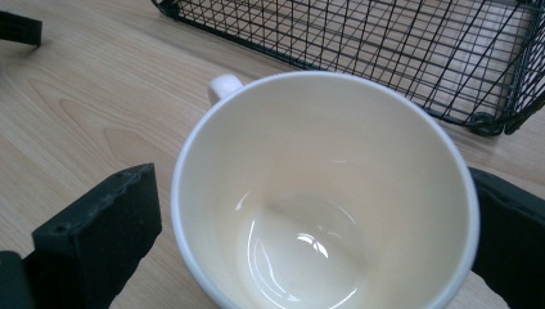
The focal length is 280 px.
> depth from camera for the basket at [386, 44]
It's roughly 23.5 centimeters from the lens.
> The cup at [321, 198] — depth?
It's 13.4 centimeters away.
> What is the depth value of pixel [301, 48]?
I'd estimate 24.2 centimeters.
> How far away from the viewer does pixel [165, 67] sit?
Estimated at 24.4 centimeters.
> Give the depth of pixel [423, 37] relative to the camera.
23.2 centimeters.
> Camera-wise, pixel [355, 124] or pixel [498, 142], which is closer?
It's pixel [355, 124].
